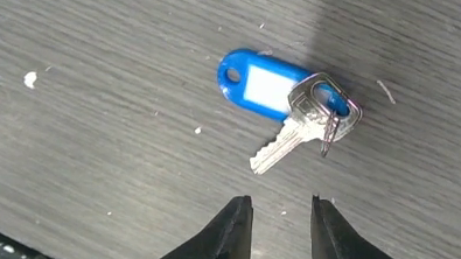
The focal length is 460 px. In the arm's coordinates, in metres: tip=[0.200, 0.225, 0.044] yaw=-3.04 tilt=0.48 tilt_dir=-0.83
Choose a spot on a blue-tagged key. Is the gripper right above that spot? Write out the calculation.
Blue-tagged key: pixel (258, 81)
Spot straight below the gripper: (306, 159)
Offset right in the image: about -0.017 m
Offset up in the image: about 0.032 m
Image right, in the arm's axes = (cos(yaw), sin(yaw)) = (cos(-3.04), sin(-3.04)) = (-0.995, -0.101)
Image up, in the arm's axes = (-sin(yaw), cos(yaw)) = (0.101, -0.995)
Move = offset right * image right + offset up * image up = -0.017 * (-0.995, -0.101) + 0.032 * (0.101, -0.995) = (0.020, -0.030) m
New position = tip + move = (0.200, 0.225) + (0.020, -0.030) = (0.220, 0.195) m
Length of the move = sqrt(0.020^2 + (-0.030)^2) = 0.036 m
Lined up (within 0.02 m)? 0.036 >= 0.02, so no
